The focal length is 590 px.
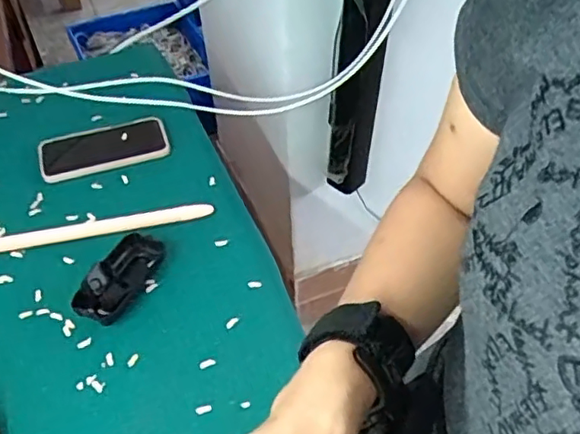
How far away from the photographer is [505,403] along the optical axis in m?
0.234

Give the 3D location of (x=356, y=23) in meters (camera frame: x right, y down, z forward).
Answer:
(0.099, -0.287, 0.881)

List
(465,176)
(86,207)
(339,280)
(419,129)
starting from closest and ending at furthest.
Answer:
(465,176) → (86,207) → (419,129) → (339,280)

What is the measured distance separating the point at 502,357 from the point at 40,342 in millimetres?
507

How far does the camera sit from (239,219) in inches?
27.56

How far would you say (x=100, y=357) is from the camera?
586 mm

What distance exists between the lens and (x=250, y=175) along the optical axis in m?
1.019

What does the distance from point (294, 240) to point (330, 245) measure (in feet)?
0.298

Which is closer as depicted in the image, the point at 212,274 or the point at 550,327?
the point at 550,327

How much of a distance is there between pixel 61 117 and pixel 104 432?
1.440 ft

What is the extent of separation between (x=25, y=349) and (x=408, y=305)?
1.433 feet

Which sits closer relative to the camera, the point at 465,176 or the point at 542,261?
the point at 542,261

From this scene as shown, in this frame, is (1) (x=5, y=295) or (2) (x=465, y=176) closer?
(2) (x=465, y=176)

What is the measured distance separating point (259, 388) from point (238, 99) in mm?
480

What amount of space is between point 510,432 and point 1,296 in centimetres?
56.9

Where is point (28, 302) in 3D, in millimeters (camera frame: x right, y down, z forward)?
(-275, 91, 629)

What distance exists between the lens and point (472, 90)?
293 mm

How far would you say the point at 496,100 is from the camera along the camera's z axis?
0.923ft

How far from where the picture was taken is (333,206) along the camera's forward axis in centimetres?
119.1

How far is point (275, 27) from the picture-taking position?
3.026 feet

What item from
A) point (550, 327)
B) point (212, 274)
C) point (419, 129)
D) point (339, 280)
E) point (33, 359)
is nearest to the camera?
point (550, 327)

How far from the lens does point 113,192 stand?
2.430ft

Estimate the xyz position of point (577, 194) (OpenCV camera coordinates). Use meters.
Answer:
(0.096, -0.007, 0.198)
